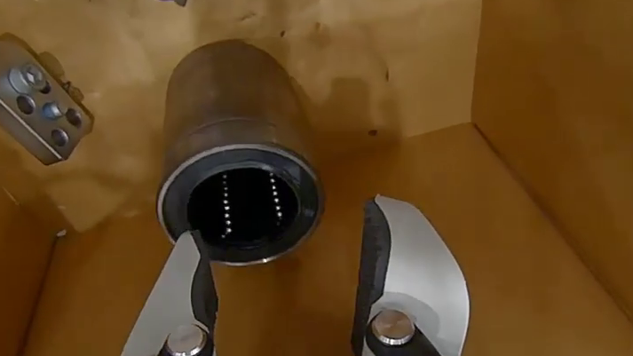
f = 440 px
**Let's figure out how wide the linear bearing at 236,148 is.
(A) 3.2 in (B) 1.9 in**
B

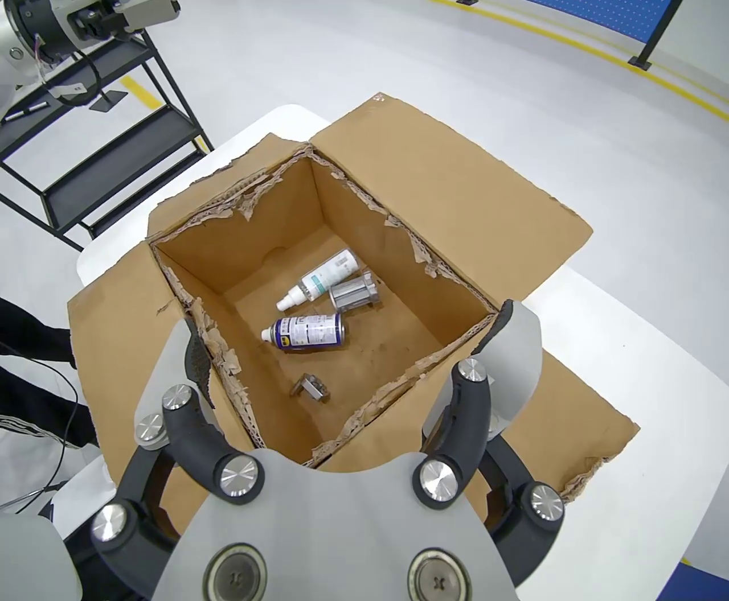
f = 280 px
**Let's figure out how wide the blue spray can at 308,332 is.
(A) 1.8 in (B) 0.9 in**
A

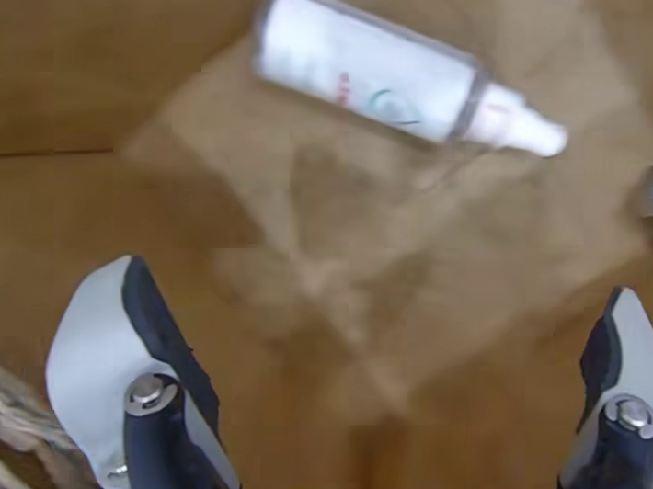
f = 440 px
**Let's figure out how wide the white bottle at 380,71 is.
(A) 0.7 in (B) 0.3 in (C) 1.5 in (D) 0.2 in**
C

